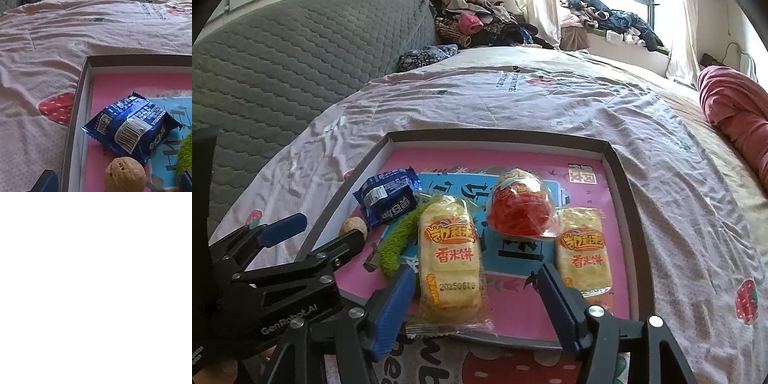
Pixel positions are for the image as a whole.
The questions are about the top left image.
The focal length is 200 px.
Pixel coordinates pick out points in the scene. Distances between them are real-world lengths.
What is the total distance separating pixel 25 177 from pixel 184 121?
17.4 cm

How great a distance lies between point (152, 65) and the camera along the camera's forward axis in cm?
25.9

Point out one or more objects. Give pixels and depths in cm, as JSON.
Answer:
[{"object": "walnut", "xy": [124, 178], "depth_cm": 12.9}, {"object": "blue foil snack packet", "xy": [132, 125], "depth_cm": 16.5}]

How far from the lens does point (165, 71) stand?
260 millimetres

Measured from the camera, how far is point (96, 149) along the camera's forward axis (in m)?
0.181

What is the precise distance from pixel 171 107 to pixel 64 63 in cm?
17.6

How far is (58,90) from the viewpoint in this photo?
258mm

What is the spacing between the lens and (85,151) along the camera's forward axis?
17.8 centimetres

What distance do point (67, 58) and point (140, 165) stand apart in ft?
0.737

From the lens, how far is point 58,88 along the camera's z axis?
0.859 ft

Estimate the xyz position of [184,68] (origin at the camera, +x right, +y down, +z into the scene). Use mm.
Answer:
(123, -42, 255)

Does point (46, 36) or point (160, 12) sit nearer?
point (46, 36)

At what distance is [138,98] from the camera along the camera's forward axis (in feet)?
0.653

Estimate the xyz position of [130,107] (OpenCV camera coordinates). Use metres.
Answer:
(0.033, 0.011, 0.186)

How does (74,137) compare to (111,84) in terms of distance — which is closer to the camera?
(74,137)

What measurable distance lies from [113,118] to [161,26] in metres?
0.297

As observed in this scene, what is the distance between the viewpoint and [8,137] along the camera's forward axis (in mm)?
206
